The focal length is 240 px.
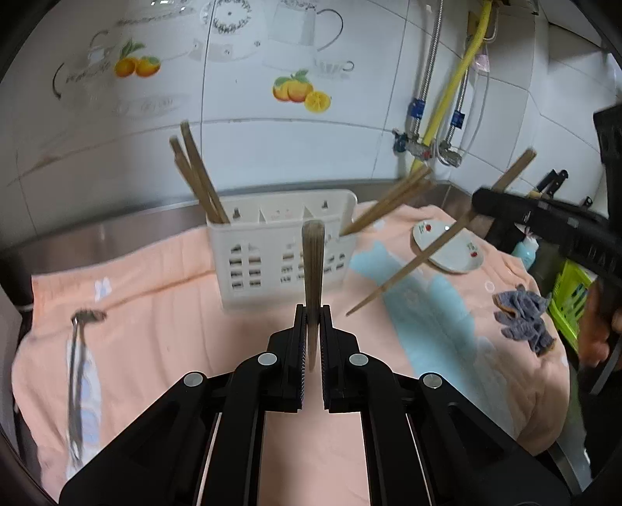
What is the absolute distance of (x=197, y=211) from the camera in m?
0.313

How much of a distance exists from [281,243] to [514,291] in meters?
0.472

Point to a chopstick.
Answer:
[313, 273]

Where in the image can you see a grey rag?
(525,319)

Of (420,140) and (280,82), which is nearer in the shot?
(280,82)

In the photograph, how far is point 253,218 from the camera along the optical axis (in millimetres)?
294

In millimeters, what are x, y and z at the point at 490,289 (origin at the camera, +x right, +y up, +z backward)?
(390, -82, -417)

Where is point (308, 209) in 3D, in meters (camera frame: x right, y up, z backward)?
(-0.006, 0.057, -0.323)

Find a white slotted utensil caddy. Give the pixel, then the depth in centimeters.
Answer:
(280, 249), 26.6 centimeters

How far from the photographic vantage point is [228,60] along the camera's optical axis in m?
0.222

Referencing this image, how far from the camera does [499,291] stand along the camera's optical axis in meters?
0.404

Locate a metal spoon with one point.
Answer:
(77, 370)

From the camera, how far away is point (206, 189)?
18.9cm

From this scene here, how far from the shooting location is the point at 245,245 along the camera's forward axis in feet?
0.805

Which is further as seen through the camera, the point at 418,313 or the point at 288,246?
the point at 418,313

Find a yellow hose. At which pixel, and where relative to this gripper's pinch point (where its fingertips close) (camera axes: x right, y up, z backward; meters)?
(447, 97), offset (0.279, 0.354, -0.233)

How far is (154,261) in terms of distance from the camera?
0.292m

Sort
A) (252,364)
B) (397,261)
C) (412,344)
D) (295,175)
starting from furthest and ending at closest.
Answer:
(397,261) > (295,175) > (412,344) > (252,364)

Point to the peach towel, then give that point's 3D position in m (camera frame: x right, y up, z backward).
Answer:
(175, 311), at (-0.192, -0.084, -0.286)

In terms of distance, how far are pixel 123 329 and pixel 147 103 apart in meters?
0.299

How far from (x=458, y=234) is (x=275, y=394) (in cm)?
60.2

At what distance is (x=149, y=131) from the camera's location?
23.1cm

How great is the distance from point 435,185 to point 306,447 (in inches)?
24.74
